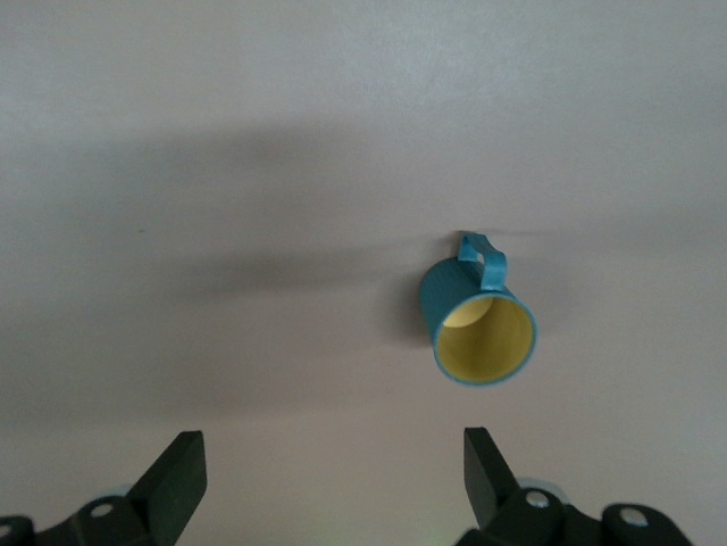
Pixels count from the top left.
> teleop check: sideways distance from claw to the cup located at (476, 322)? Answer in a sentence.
The arm's lateral step to align the jaws with the cup located at (476, 322) is 12.3 centimeters right.
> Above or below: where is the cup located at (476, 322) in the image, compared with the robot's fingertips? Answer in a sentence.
In the image, the cup located at (476, 322) is above the robot's fingertips.
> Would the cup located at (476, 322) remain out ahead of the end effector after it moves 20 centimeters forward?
Yes.
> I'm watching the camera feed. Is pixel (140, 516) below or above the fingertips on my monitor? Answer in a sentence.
Pixel (140, 516) appears below the fingertips in the image.
